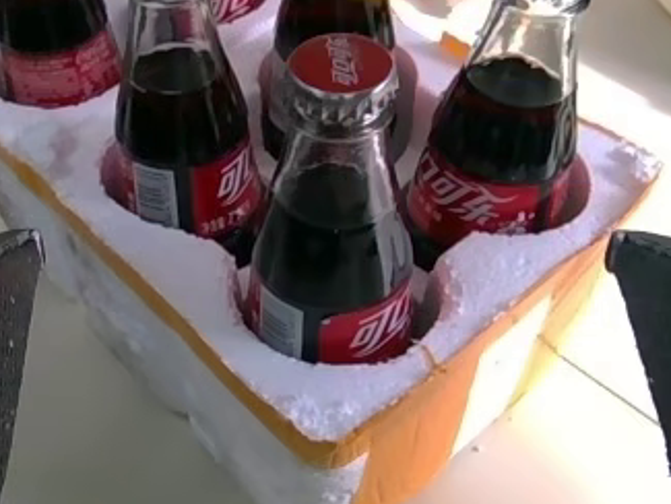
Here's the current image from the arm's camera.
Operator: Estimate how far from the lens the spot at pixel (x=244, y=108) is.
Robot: 26.7 centimeters
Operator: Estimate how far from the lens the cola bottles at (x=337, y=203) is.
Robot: 20.2 centimeters
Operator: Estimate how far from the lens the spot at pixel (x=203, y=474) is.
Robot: 30.0 centimeters
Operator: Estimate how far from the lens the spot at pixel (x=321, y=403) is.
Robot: 21.8 centimeters
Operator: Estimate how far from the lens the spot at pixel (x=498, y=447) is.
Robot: 31.3 centimeters
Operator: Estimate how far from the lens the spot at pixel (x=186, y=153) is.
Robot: 25.3 centimeters
